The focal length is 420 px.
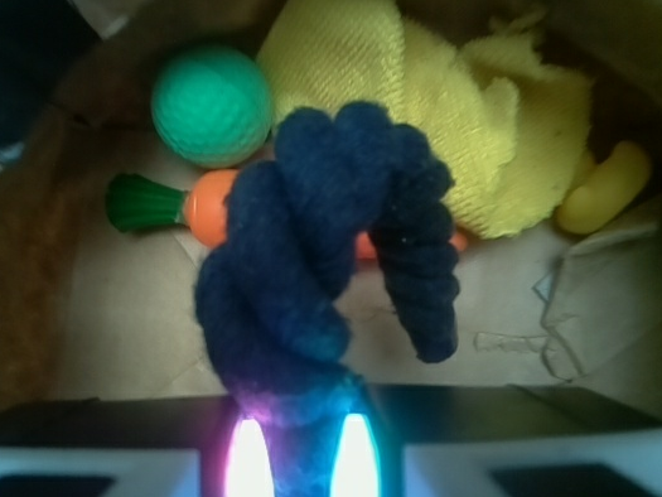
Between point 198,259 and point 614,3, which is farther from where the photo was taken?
point 198,259

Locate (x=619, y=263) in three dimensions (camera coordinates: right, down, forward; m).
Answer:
(0.100, 0.005, 0.148)

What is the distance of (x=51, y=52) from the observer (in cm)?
8.1

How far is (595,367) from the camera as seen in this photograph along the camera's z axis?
5.73 inches

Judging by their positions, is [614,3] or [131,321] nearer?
[614,3]

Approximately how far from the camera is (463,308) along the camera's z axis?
150 mm

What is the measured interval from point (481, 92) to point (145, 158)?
0.387 ft

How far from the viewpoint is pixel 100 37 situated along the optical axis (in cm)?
8.7

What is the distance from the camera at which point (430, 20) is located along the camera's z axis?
12.9 centimetres

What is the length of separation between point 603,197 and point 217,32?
0.127 m

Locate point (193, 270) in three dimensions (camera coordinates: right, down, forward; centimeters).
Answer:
(-5.2, 0.8, 15.5)

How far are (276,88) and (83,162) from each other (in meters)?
0.081

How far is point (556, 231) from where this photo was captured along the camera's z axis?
0.491ft

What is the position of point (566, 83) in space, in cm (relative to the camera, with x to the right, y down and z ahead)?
(6.8, -4.7, 12.4)

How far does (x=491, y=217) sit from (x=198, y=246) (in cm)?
10.3

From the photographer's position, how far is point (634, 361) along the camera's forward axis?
0.145 m

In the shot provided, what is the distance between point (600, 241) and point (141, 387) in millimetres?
170

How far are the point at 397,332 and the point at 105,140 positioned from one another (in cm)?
13.2

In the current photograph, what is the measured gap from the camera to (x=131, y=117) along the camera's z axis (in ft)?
0.485

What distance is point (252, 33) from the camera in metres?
0.131

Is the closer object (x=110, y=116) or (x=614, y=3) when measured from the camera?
(x=614, y=3)
